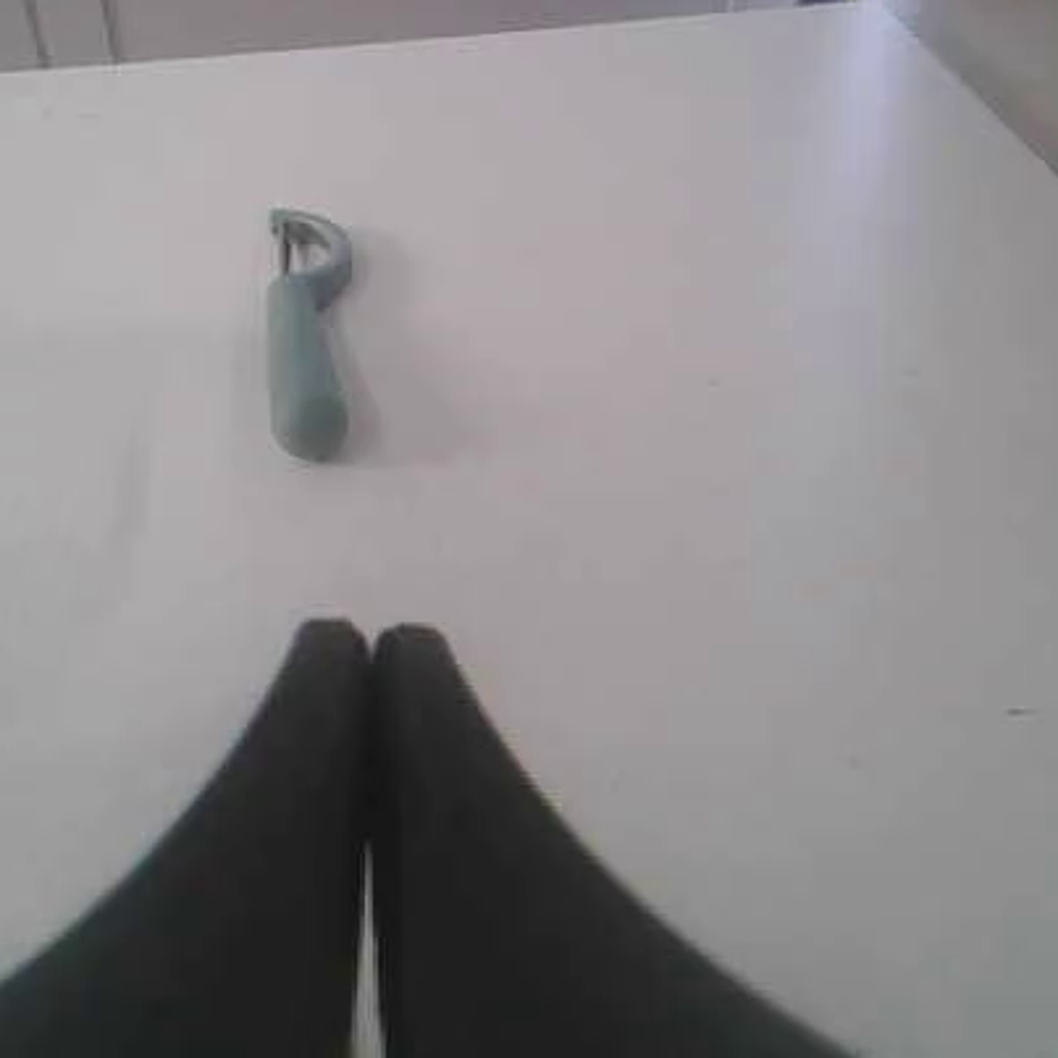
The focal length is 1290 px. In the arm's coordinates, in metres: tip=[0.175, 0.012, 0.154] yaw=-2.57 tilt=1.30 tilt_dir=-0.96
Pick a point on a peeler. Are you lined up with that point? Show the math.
Peeler: at (300, 342)
Where the gripper would land if lowered vertically: below the picture
Gap right in the picture ≈ -0.038 m
Gap up in the picture ≈ 0.275 m
Picture right, in the arm's axes = (cos(yaw), sin(yaw)) = (cos(-2.57), sin(-2.57)) = (-0.841, -0.541)
Picture up, in the arm's axes = (-sin(yaw), cos(yaw)) = (0.541, -0.841)
Move = gap right × picture right + gap up × picture up = -0.038 × (-0.841, -0.541) + 0.275 × (0.541, -0.841) = (0.181, -0.211) m
New position = tip + move = (0.175, 0.012) + (0.181, -0.211) = (0.356, -0.199) m
Distance to move = √(0.181² + (-0.211)²) = 0.278 m
Lined up (within 0.02 m)? 0.278 ≥ 0.02, so no
